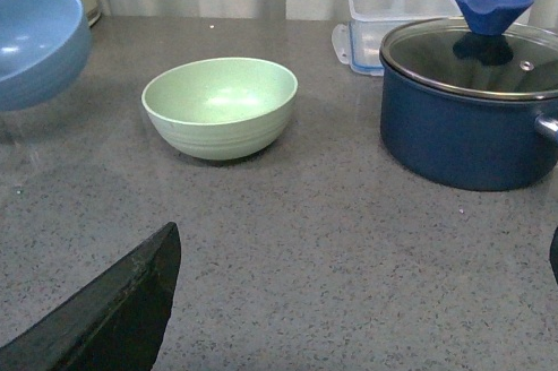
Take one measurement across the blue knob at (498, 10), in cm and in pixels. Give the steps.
True span ≈ 4.7 cm
Edge pixels: (461, 10), (525, 10)
Span in the image = 525 - 461 = 64 px
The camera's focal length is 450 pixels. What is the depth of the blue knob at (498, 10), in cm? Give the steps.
Distance = focal length × true span / span in the image = 450 × 4.7 / 64 = 33.0 cm
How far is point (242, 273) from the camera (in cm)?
28.8
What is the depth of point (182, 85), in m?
0.435
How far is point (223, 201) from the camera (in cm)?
35.0
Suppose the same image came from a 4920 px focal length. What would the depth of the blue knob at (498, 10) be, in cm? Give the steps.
Distance = focal length × true span / span in the image = 4920 × 4.7 / 64 = 361.3 cm
